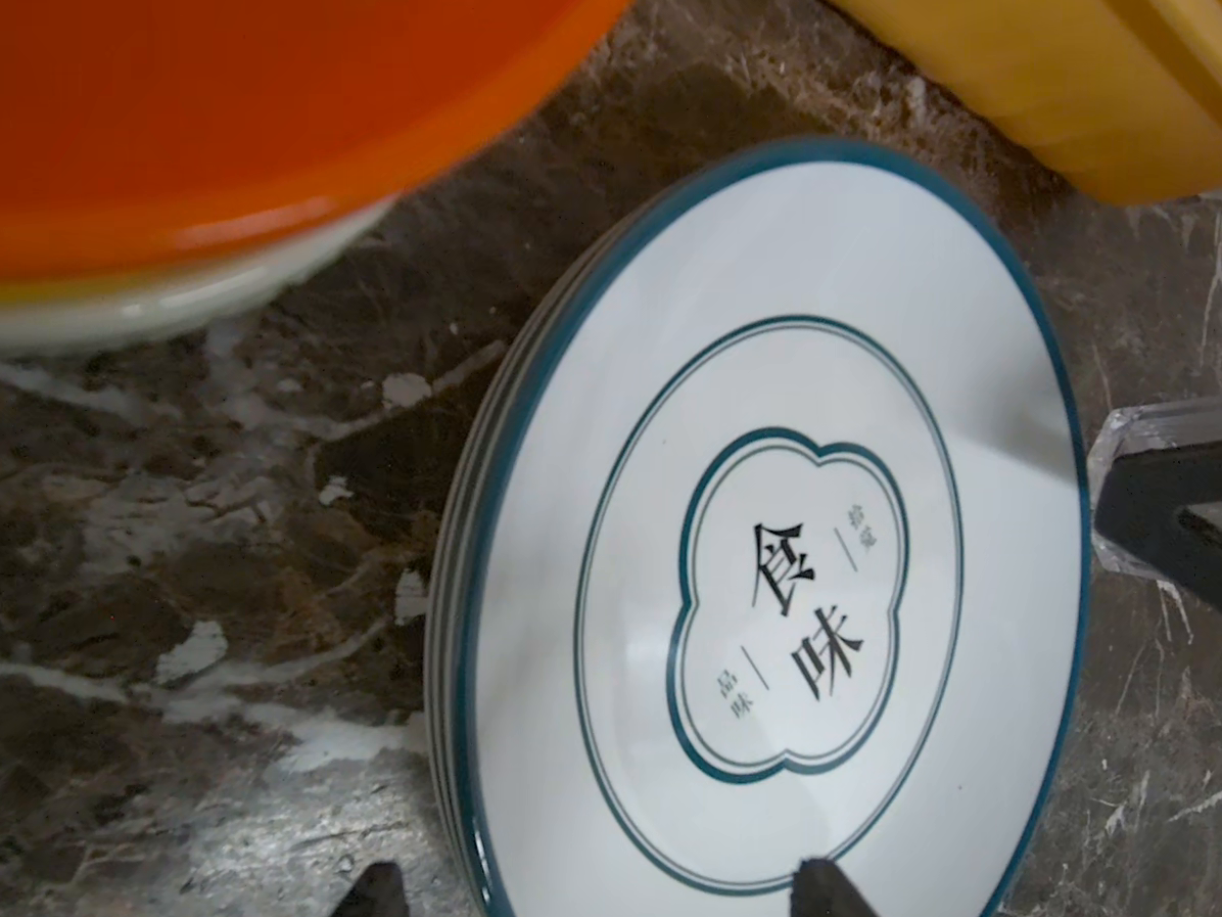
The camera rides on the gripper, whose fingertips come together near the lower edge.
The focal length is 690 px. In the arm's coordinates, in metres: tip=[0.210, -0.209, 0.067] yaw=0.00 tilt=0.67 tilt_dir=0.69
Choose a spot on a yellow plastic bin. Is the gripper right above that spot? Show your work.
Yellow plastic bin: pixel (1173, 42)
Going straight down, the gripper lands at: (509, 829)
Offset right in the image ~ 0.147 m
Offset up in the image ~ 0.146 m
Image right, in the arm's axes = (cos(yaw), sin(yaw)) = (cos(0.00), sin(0.00)) = (1.000, 0.000)
Image up, in the arm's axes = (-sin(yaw), cos(yaw)) = (0.000, 1.000)
Move = offset right * image right + offset up * image up = 0.147 * (1.000, 0.000) + 0.146 * (0.000, 1.000) = (0.147, 0.146) m
Target = tip + move = (0.210, -0.209) + (0.147, 0.146) = (0.357, -0.063) m
Distance to move = sqrt(0.147**2 + 0.146**2) = 0.207 m
Lined up (within 0.02 m)? 0.207 >= 0.02, so no
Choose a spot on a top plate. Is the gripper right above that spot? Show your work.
Top plate: pixel (771, 549)
Going straight down, the gripper lands at: (509, 829)
Offset right in the image ~ 0.075 m
Offset up in the image ~ 0.039 m
Image right, in the arm's axes = (cos(yaw), sin(yaw)) = (cos(0.00), sin(0.00)) = (1.000, 0.000)
Image up, in the arm's axes = (-sin(yaw), cos(yaw)) = (0.000, 1.000)
Move = offset right * image right + offset up * image up = 0.075 * (1.000, 0.000) + 0.039 * (0.000, 1.000) = (0.075, 0.039) m
Target = tip + move = (0.210, -0.209) + (0.075, 0.039) = (0.285, -0.170) m
Distance to move = sqrt(0.075**2 + 0.039**2) = 0.085 m
Lined up (within 0.02 m)? 0.085 >= 0.02, so no
